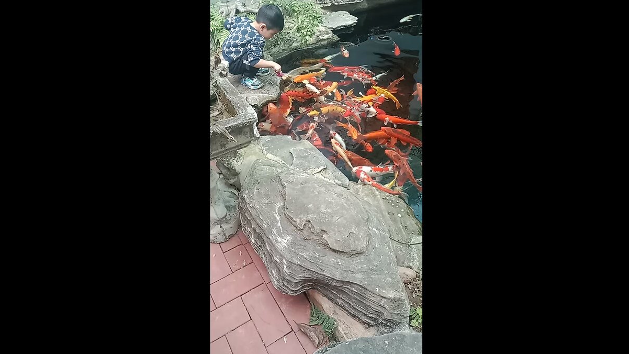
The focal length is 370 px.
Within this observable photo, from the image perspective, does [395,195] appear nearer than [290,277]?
No

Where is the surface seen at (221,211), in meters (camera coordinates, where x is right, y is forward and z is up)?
(-0.60, 2.40, -0.22)

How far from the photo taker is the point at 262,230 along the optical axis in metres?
2.02

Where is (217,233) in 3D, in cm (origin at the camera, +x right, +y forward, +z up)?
(-62, 237, -36)

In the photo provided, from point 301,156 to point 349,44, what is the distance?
2.36m

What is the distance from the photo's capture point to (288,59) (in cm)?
430

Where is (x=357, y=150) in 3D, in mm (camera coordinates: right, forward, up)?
(368, 3202, 233)

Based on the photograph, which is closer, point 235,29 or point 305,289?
point 305,289

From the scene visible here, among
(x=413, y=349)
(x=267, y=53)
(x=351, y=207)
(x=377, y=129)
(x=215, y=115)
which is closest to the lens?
(x=413, y=349)

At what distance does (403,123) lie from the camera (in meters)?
3.44

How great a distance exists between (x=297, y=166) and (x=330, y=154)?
607mm

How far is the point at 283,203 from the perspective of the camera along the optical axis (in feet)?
6.51

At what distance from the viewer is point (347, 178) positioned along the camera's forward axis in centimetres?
276

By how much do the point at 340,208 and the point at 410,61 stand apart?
2789mm

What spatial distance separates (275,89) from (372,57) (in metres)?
1.28

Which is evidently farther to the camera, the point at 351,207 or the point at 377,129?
the point at 377,129

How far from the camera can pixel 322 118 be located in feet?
11.3

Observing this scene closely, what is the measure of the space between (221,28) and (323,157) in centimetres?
216

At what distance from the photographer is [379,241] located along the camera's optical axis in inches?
77.7

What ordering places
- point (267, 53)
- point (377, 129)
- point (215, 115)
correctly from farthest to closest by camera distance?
point (267, 53) → point (377, 129) → point (215, 115)

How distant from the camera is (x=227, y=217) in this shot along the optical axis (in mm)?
2442

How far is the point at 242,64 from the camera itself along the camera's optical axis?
10.8 ft

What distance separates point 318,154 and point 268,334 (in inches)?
51.6
